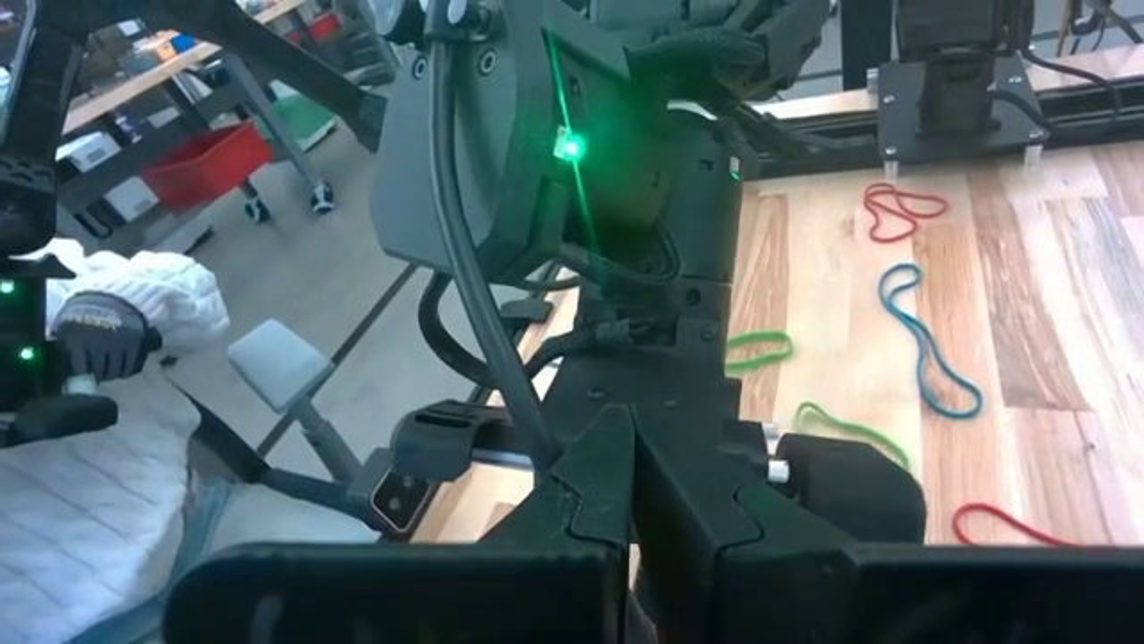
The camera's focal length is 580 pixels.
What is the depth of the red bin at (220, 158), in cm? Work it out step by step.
Real size ≈ 65.1 cm
Edges: (159, 198), (258, 134)
Size in pixels = √((258 − 159)² + (198 − 134)²) = 118 px
Depth = focal length × real size / size in pixels = 580 × 65.1 / 118 = 320.0 cm
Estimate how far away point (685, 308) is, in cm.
19.9
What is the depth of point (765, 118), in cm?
57.5
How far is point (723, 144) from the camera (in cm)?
20.6
